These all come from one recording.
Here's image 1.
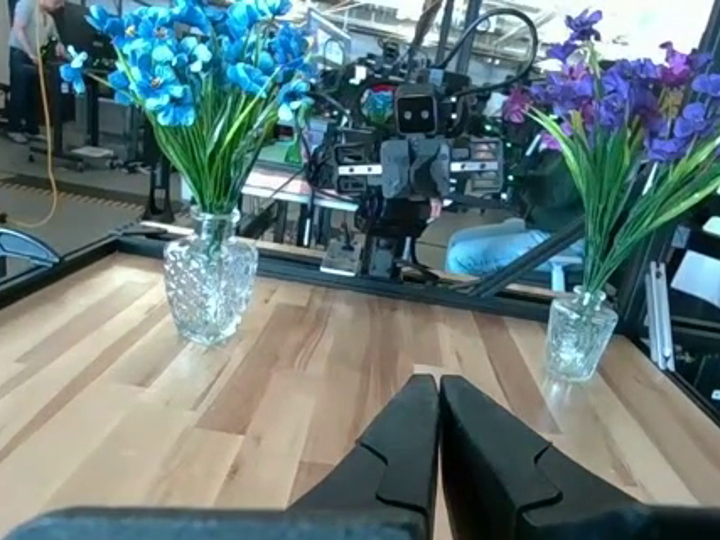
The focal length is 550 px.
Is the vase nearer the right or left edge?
Right
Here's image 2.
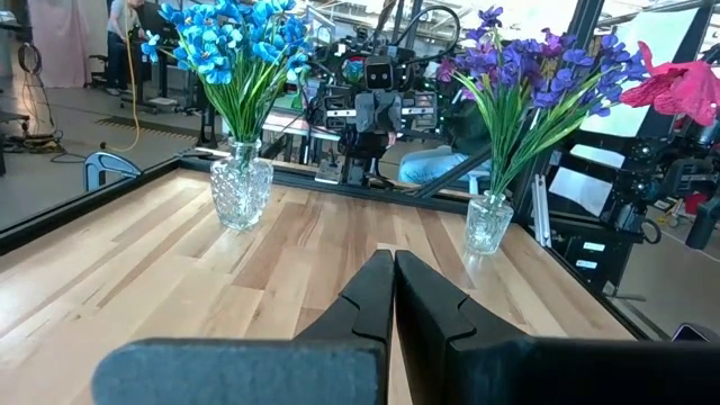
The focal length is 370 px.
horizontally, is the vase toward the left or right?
Right
